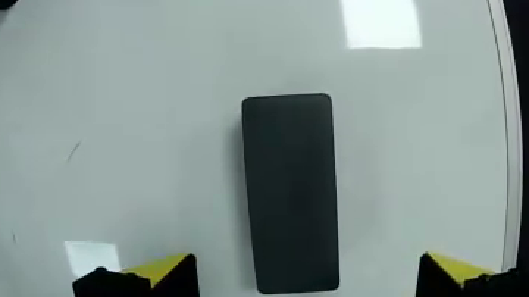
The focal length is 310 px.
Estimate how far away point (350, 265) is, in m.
0.20
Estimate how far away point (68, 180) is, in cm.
18.7
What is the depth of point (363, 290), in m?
0.20
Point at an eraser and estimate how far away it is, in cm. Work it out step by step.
Pixel: (291, 193)
Edge pixels: (248, 196), (336, 191)
Size in the image = √((336 - 248)² + (196 - 191)²) = 88 px
Real size ≈ 4.5 cm
Depth = focal length × real size / size in the image = 310 × 4.5 / 88 = 15.9 cm
